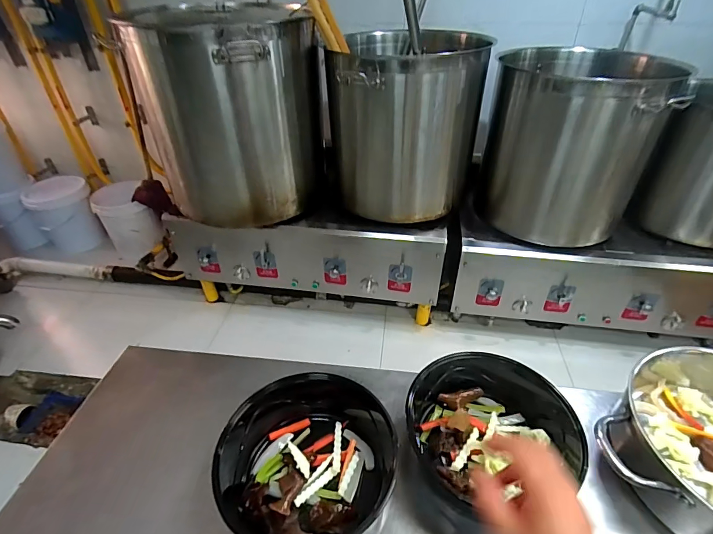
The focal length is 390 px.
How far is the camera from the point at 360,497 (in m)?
0.554

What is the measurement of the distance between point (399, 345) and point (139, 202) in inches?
72.22

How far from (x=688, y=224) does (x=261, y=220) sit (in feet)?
5.980

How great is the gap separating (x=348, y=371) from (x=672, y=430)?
527 mm

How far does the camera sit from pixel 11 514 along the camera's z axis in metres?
0.551

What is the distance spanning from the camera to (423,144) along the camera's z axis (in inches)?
61.55

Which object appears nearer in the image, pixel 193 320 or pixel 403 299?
pixel 403 299

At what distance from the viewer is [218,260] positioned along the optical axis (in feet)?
6.380

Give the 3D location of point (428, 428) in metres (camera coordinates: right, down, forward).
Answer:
(0.117, 0.261, 0.629)

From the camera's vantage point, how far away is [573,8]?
1.966m

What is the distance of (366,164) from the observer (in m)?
1.629

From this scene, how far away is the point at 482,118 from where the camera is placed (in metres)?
1.745

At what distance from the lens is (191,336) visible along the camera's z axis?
2.237 meters

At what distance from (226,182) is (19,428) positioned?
58.13 inches

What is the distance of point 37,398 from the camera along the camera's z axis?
1.918m

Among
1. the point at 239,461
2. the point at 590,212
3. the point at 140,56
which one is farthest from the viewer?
the point at 590,212

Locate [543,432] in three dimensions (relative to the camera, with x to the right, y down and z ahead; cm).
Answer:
(27.9, 24.6, 58.0)

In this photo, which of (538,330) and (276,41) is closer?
(276,41)

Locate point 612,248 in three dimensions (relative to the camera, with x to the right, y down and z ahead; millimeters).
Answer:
(1104, -81, 1675)

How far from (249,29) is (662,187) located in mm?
1766

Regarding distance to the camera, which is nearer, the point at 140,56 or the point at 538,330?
the point at 140,56

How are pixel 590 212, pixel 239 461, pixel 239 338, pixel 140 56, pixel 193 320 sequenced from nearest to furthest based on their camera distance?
pixel 239 461
pixel 140 56
pixel 590 212
pixel 239 338
pixel 193 320

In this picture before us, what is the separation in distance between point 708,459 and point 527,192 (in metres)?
1.229
